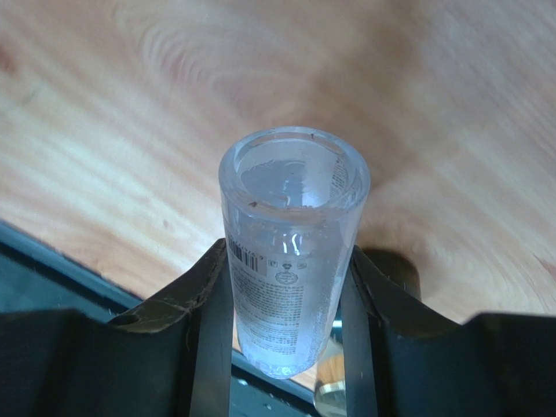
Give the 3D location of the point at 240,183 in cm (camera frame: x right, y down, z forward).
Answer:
(-1.0, -0.7, 10.1)

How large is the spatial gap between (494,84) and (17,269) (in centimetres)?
29.8

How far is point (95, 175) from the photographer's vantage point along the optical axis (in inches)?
7.42

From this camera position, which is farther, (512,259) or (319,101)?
(512,259)

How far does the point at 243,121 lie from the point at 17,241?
0.191 m

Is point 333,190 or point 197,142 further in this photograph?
point 197,142

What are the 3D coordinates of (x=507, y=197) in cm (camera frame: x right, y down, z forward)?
(9.2, -0.5, 14.5)

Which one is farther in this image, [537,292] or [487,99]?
[537,292]

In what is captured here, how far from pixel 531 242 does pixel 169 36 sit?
0.169m

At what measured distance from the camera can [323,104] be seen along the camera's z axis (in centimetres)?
13.7

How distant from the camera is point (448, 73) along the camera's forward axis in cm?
12.1

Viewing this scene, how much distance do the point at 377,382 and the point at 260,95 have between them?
0.354ft

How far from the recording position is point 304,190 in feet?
0.360

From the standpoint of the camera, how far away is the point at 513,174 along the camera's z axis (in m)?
0.138

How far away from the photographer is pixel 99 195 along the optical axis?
0.198m

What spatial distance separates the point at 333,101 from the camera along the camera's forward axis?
136mm

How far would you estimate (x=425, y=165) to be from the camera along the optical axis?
0.474 ft

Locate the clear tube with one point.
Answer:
(293, 234)
